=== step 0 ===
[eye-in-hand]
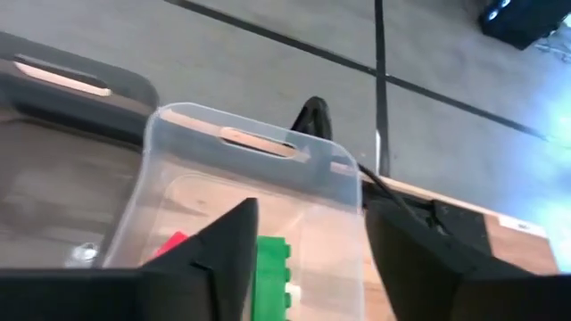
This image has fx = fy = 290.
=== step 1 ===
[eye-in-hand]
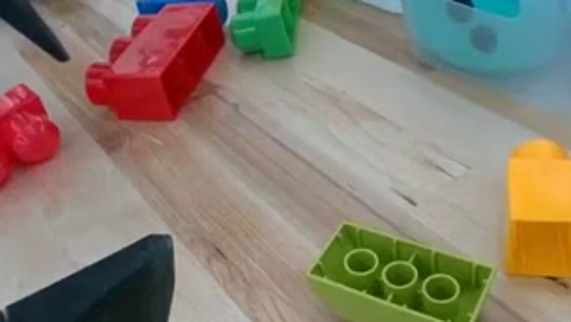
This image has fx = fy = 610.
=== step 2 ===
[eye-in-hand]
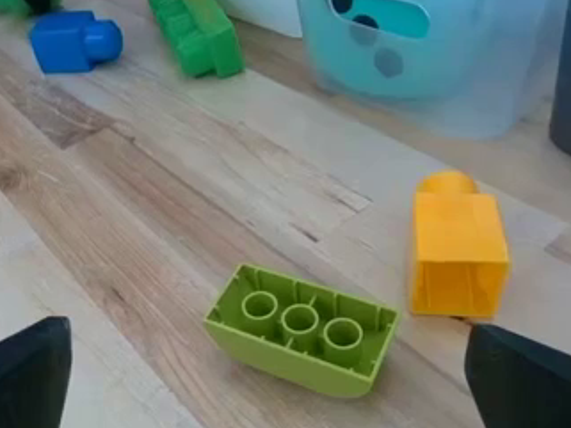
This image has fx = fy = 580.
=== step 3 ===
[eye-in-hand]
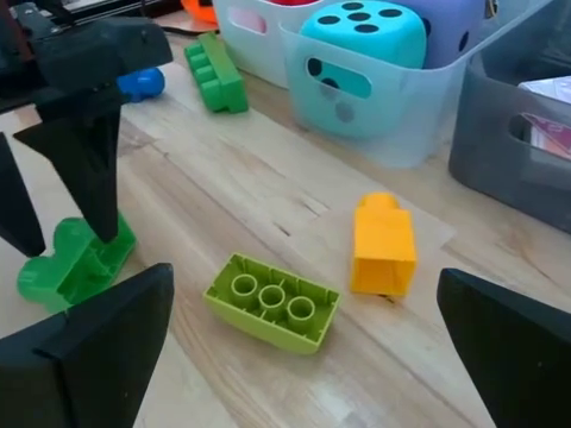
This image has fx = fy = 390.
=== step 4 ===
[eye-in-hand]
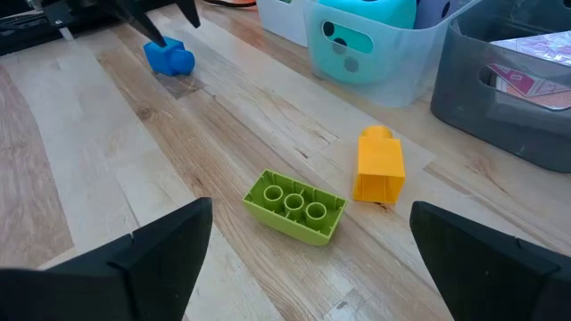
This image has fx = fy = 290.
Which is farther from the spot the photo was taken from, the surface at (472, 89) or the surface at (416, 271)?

the surface at (472, 89)

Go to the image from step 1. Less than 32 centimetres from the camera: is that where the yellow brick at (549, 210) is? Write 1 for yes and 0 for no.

1

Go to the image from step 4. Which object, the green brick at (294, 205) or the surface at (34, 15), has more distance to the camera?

the surface at (34, 15)

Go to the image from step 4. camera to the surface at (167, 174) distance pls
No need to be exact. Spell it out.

twenty-five centimetres

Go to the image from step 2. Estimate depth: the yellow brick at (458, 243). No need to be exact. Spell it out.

twenty-two centimetres

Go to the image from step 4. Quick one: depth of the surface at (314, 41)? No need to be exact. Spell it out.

thirty centimetres

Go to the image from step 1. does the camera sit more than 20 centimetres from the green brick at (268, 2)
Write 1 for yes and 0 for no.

1

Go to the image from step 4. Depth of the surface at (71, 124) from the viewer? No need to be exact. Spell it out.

thirty centimetres

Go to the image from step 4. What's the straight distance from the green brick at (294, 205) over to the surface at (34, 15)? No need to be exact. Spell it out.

fifty-five centimetres

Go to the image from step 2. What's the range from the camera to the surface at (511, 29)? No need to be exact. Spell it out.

twenty-seven centimetres

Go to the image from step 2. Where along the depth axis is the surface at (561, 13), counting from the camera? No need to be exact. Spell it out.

twenty-eight centimetres

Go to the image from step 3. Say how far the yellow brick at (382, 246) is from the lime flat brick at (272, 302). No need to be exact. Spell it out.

six centimetres

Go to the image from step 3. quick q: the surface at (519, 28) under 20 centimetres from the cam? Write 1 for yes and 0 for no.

0

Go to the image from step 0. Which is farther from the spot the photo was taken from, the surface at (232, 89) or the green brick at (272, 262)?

the surface at (232, 89)

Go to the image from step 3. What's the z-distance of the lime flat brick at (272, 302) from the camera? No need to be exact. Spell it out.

twenty centimetres

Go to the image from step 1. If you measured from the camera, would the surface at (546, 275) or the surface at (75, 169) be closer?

the surface at (546, 275)

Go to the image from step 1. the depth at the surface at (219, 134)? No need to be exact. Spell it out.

thirty-five centimetres

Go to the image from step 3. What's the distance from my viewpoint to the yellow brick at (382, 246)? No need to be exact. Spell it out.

twenty centimetres

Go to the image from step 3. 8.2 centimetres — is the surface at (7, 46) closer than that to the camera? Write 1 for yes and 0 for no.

0

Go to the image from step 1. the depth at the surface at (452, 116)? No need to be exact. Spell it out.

thirty-three centimetres

